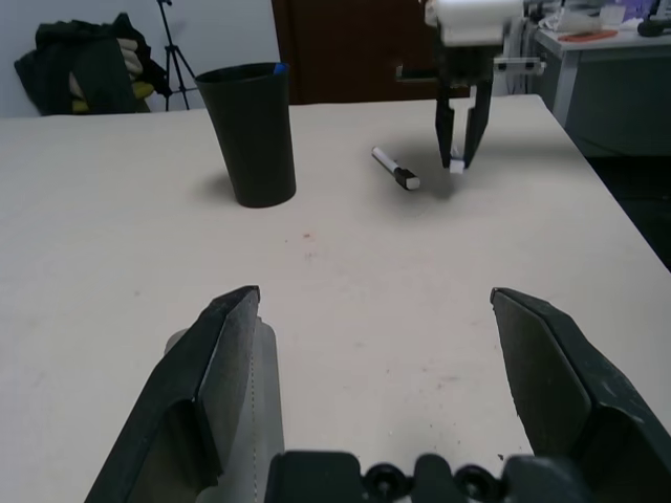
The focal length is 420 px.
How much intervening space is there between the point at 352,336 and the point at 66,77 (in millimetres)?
1666

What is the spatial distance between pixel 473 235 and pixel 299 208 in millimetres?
156

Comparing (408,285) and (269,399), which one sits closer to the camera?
(269,399)

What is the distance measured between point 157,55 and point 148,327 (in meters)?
2.320

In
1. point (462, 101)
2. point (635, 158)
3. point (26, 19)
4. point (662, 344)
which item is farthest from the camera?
point (635, 158)

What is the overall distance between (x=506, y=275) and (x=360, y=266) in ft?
0.322

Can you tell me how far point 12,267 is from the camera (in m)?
0.340

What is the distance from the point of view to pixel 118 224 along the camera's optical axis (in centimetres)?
38.9

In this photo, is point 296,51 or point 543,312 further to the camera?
point 296,51

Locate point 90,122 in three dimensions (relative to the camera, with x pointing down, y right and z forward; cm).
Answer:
(-24.2, -45.6, 75.6)

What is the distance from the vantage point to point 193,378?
0.077 m

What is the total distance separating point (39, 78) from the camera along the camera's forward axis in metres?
1.429

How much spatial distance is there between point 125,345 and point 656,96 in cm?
224.8

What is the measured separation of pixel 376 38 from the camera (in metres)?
1.949

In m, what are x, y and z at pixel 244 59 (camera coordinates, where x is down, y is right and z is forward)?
(-1.016, -0.481, 2.151)

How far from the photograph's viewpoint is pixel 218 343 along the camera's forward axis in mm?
88

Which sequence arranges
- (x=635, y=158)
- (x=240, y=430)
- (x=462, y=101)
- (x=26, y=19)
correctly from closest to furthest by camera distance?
(x=240, y=430) < (x=462, y=101) < (x=26, y=19) < (x=635, y=158)

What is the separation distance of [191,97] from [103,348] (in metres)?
2.397

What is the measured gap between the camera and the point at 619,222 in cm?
30.5

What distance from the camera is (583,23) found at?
3.983 ft

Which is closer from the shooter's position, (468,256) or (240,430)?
(240,430)

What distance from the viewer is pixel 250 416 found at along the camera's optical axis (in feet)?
0.563

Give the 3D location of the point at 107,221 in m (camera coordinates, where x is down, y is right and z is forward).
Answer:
(-0.030, -0.222, 0.396)
